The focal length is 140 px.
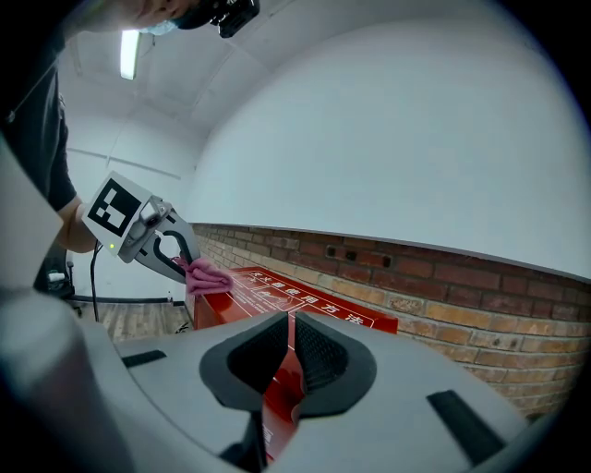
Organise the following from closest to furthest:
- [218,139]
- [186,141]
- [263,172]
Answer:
[263,172] → [218,139] → [186,141]

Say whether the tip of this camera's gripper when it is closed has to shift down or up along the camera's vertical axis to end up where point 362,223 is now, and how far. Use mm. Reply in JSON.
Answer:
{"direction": "up", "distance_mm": 102}

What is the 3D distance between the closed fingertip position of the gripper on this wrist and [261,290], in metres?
0.143

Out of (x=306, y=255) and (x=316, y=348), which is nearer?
(x=316, y=348)

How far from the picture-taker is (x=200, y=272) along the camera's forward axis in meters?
0.188

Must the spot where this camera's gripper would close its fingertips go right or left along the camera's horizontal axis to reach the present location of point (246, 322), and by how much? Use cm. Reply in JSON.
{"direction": "left", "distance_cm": 2.3}

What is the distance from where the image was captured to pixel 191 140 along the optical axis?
184.1cm

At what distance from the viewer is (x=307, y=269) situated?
575 mm

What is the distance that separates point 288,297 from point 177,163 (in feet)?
9.386

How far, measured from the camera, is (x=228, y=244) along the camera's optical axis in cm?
104.6

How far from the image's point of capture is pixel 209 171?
1.312m

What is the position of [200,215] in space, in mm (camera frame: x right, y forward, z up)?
(-893, 1219, 269)

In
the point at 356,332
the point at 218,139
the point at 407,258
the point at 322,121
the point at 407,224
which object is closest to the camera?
the point at 356,332

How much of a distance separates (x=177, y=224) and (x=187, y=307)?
2.446m

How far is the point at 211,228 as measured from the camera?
4.509 ft

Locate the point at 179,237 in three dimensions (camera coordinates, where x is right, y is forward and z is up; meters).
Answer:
(-0.185, 0.194, 0.009)

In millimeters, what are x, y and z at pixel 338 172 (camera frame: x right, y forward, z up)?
(138, 375, 209)

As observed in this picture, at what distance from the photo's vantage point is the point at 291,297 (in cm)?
22.3

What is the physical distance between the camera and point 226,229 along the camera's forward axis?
3.614 ft

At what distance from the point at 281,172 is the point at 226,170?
2.206 feet

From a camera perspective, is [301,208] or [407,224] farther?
[301,208]

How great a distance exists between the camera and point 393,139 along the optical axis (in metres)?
0.276

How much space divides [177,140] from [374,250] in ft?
10.228

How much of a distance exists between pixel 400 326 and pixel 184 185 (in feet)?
9.724

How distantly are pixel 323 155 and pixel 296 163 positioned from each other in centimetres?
11.3

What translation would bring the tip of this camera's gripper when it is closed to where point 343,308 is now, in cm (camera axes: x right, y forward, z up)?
(9.0, 9.6, -5.0)

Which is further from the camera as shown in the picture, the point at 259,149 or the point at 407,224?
the point at 259,149
